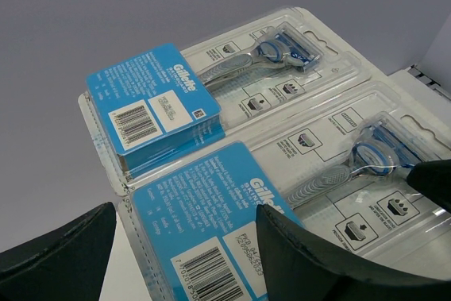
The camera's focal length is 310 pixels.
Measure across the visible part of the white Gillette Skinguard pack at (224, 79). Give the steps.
True size ≈ 19.4 cm
Edge pixels: (94, 141), (320, 35)
Size in the image = sqrt((320 - 94)^2 + (141 - 35)^2) = 250 px
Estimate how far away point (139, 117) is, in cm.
19.5
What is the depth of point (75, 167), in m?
0.447
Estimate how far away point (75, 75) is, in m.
0.336
